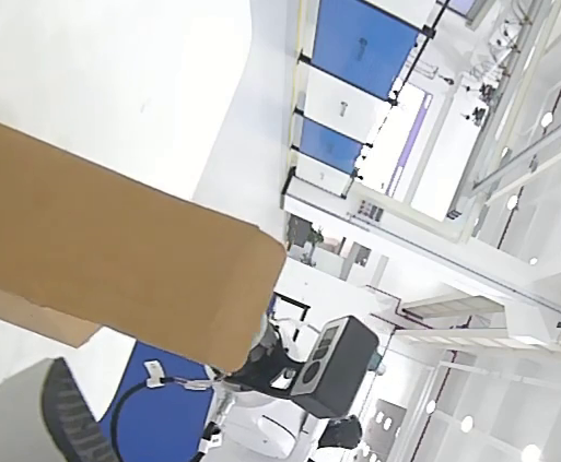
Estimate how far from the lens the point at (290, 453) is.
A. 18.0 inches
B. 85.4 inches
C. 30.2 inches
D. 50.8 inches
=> A.
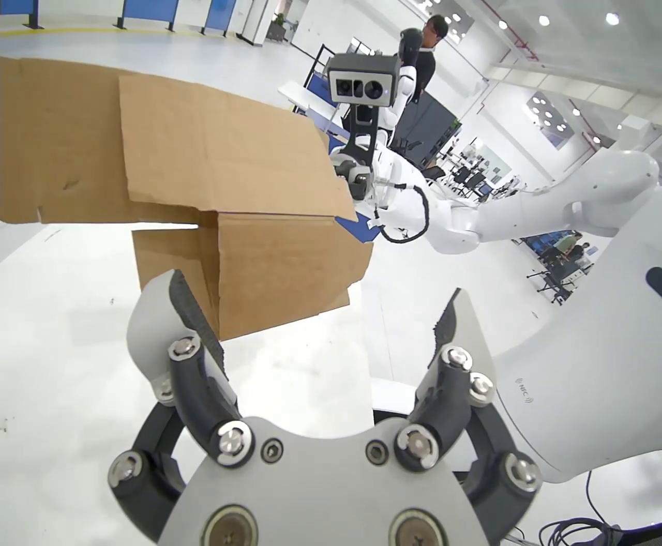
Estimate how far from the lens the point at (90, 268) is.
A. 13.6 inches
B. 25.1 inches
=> A.
